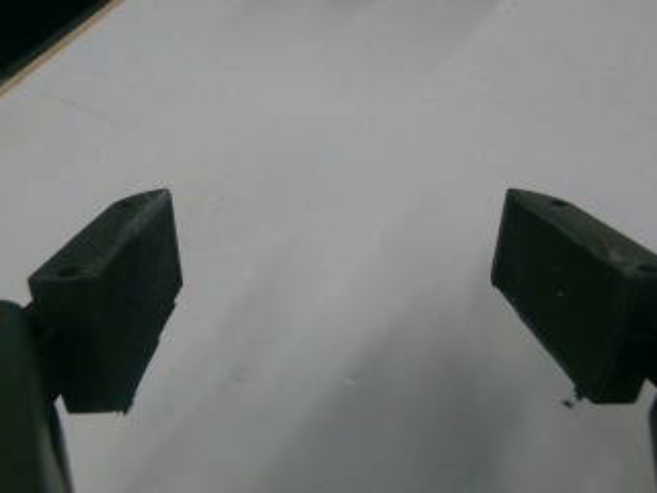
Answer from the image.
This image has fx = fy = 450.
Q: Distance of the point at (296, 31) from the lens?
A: 10.0 in
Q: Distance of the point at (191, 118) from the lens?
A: 9.2 in
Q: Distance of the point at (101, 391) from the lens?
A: 3.0 in
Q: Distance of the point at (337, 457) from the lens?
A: 4.5 in
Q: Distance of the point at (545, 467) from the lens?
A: 3.9 in
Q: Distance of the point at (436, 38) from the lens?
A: 8.2 in
